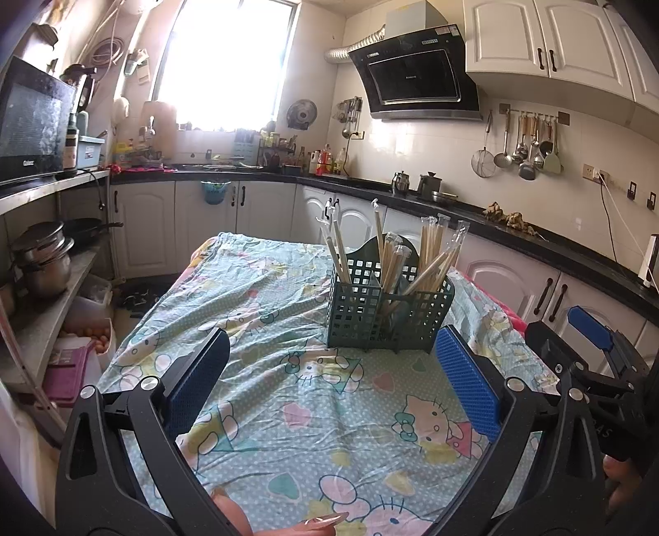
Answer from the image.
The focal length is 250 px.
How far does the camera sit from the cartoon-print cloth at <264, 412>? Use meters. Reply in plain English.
The cartoon-print cloth at <264, 412> is at a depth of 0.233 meters.
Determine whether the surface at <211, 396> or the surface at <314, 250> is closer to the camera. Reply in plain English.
In the comparison between the surface at <211, 396> and the surface at <314, 250>, the closer to the camera is the surface at <211, 396>.
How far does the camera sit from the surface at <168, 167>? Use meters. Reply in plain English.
The depth of the surface at <168, 167> is 1.327 meters.
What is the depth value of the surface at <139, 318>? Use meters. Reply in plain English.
The z-distance from the camera to the surface at <139, 318> is 1.074 meters.
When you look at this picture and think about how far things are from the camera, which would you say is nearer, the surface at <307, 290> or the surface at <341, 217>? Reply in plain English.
Depth-wise, of the surface at <307, 290> and the surface at <341, 217>, the nearer is the surface at <307, 290>.
